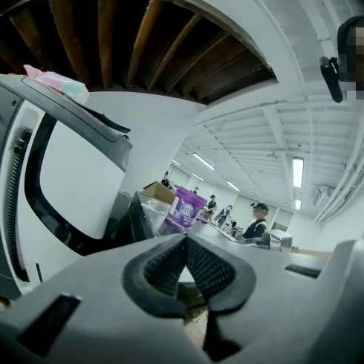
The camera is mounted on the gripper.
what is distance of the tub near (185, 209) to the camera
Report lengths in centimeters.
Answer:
Approximately 48.8 cm.
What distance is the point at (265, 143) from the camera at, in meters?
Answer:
Approximately 1.984 m.
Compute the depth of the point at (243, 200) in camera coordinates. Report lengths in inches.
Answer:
Approximately 203.9 in.
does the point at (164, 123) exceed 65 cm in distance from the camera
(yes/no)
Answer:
Yes.
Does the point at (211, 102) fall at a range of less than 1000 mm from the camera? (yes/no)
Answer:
No.
